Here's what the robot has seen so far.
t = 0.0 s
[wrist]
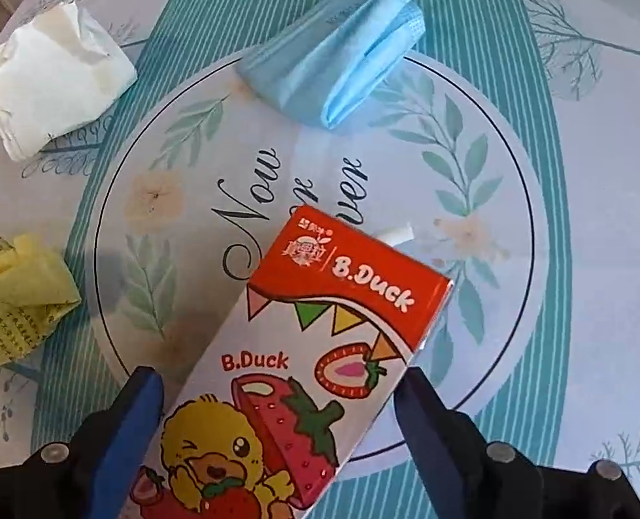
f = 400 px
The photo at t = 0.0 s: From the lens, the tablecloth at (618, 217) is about 15.0 cm away.
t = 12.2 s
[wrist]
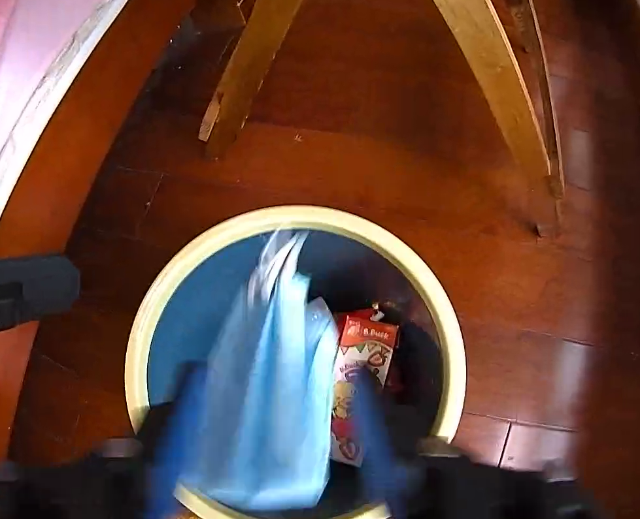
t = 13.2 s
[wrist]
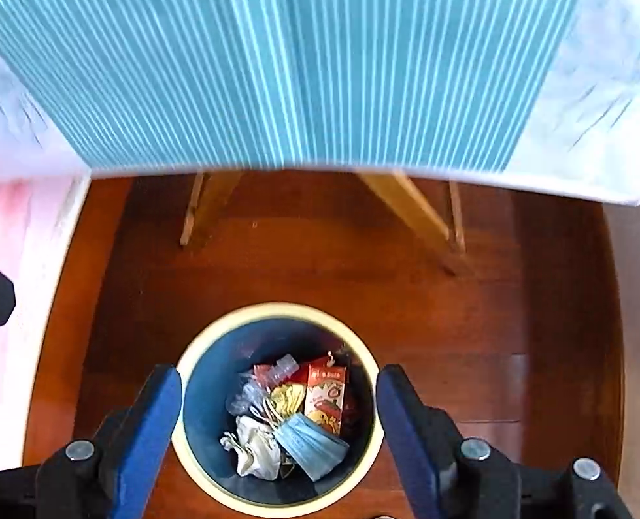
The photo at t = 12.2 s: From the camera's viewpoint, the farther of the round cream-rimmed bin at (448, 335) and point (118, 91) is point (118, 91).
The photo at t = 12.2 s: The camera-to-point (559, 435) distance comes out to 46.3 cm.
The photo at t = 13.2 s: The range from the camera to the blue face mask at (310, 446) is 49.8 cm.
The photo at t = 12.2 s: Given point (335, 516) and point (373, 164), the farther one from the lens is point (373, 164).
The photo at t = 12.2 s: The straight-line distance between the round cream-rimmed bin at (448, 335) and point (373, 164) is 38.5 cm.
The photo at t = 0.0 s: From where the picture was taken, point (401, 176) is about 17.1 cm away.
